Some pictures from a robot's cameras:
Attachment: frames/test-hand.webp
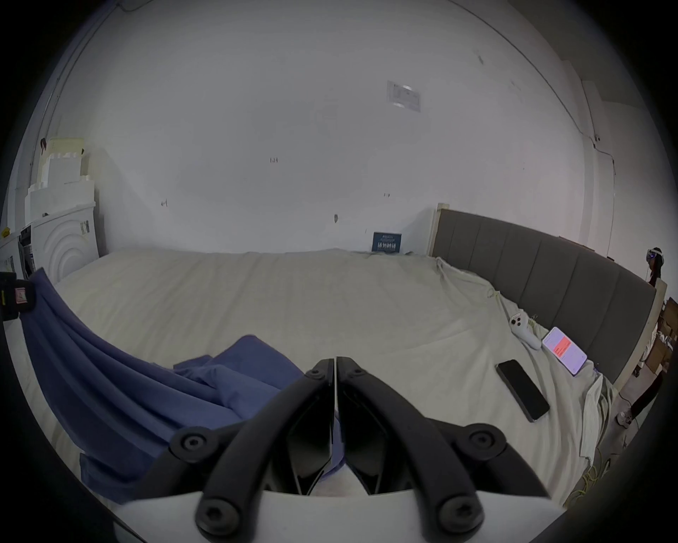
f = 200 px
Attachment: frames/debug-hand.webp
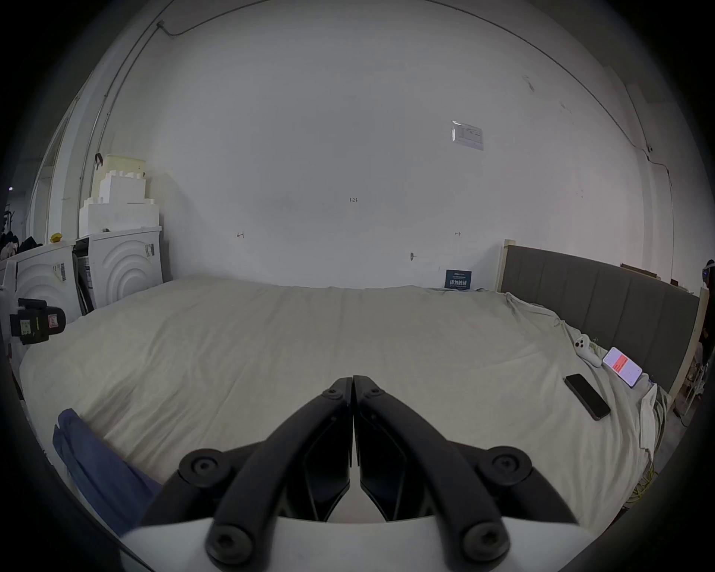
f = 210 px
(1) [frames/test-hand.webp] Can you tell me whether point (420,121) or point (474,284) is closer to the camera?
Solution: point (474,284)
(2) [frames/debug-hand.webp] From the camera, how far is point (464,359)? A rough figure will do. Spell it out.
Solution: eighteen inches
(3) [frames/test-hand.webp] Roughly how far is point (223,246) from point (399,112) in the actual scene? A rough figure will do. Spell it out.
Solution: forty-eight inches
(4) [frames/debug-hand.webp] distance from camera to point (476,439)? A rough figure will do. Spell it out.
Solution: ten inches
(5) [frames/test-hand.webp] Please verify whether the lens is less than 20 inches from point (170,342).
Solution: yes
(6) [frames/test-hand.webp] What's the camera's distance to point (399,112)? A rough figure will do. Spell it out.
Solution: thirty-four inches
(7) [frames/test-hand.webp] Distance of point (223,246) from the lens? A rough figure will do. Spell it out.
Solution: thirty-seven inches
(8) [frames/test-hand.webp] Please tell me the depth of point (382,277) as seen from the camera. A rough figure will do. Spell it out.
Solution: twenty-eight inches
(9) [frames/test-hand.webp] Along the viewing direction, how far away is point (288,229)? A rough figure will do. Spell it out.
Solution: thirty-nine inches
